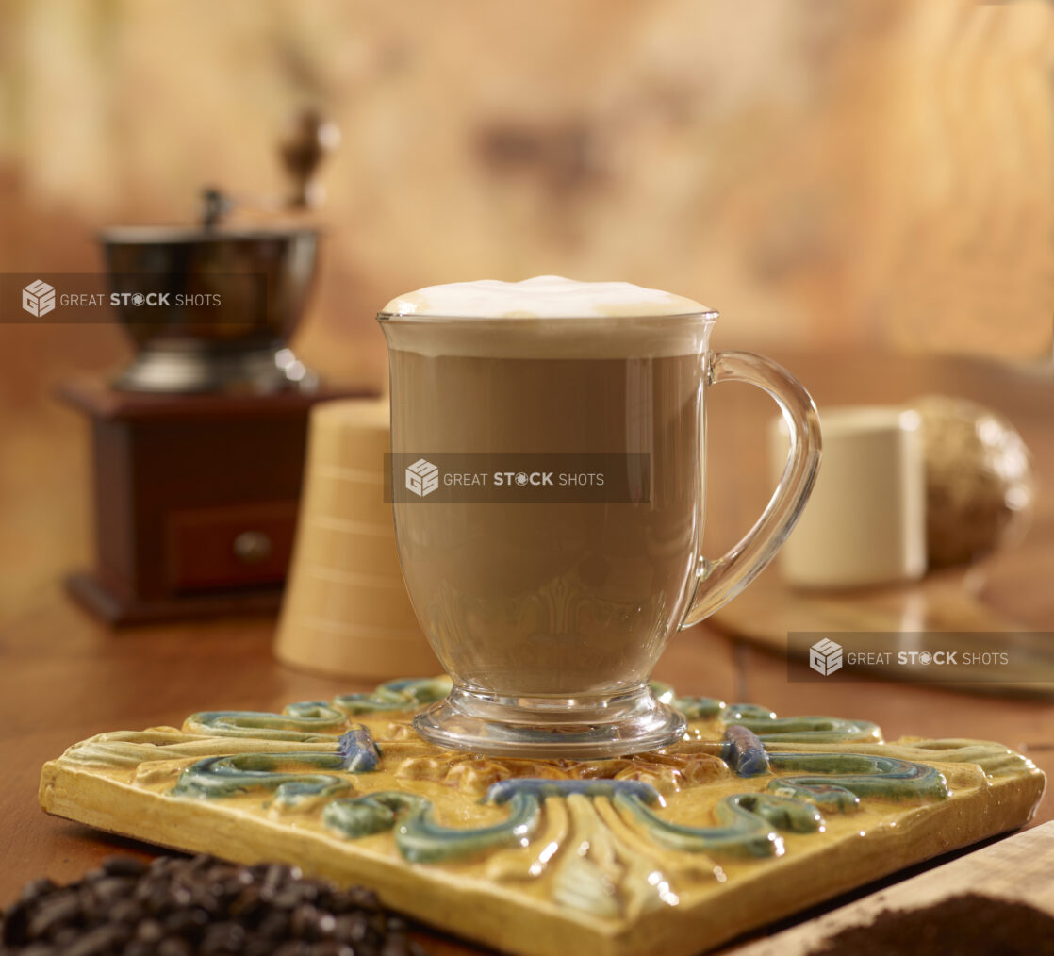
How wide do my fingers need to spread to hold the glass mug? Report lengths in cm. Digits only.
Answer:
11.8
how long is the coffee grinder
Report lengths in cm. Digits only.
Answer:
21.8
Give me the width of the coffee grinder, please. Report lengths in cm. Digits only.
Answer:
12.4
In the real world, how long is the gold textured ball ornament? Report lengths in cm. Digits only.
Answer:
6.9
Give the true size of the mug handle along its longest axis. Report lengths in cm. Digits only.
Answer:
7.3
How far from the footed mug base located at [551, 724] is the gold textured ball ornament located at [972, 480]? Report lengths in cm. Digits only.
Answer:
40.0
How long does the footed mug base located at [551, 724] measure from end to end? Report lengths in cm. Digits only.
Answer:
7.4
